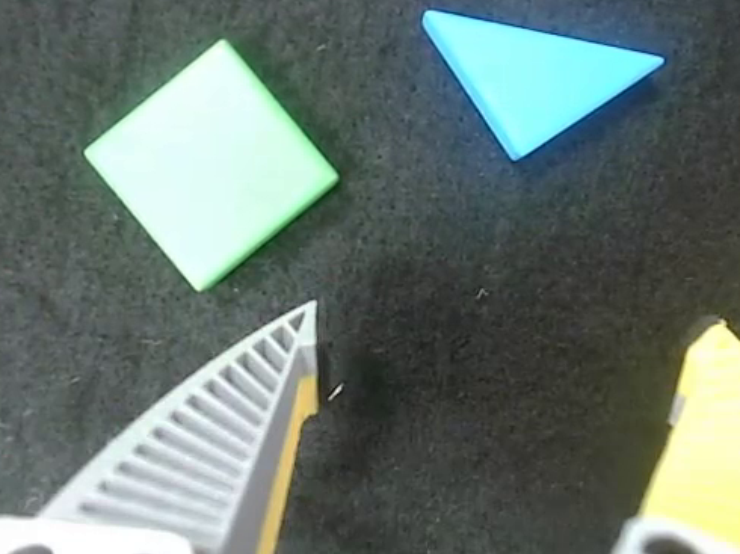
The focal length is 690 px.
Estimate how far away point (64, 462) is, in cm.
14.0
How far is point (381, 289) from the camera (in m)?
0.141
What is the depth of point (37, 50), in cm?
14.1
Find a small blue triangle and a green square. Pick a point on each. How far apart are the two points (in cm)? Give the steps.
Small blue triangle: pixel (532, 83), depth ≈ 13.3 cm
Green square: pixel (210, 163), depth ≈ 13.1 cm
Difference across the image ≈ 6.4 cm
Depth difference = 13.3 − 13.1 = 0.2 cm
Total distance = √(difference across the image² + depth difference²) = √(6.4² + 0.2²) = 6.4 cm
